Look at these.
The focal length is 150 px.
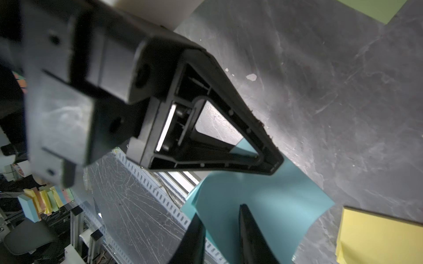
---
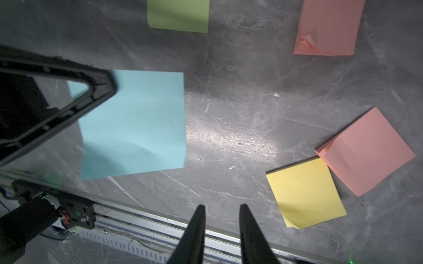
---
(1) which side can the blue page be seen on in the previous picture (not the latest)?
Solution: right
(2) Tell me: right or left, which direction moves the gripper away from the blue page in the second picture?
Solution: right
